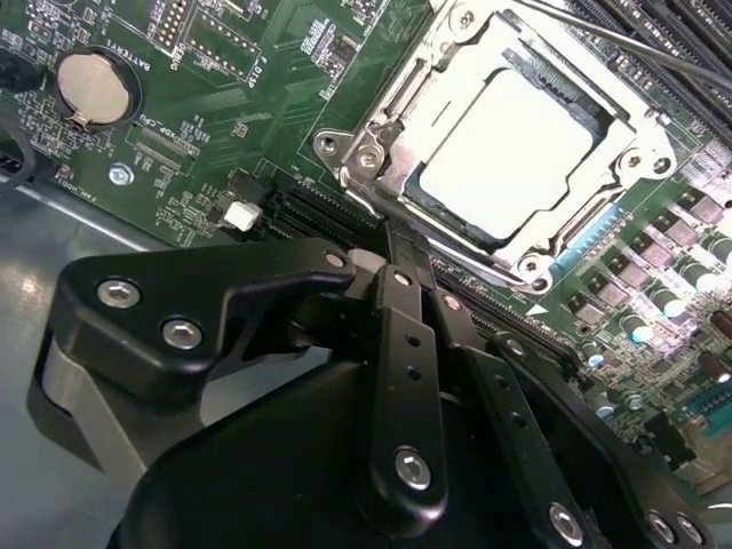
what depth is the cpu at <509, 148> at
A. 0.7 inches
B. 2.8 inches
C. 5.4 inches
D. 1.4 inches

C

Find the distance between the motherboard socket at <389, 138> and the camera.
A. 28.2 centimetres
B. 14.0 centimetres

B

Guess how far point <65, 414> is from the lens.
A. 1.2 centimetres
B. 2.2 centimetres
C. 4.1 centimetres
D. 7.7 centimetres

D

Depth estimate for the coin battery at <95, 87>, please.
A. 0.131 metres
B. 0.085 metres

A

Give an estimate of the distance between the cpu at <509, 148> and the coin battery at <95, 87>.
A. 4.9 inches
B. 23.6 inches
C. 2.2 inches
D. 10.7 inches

A

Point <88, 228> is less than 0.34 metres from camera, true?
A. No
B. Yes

B

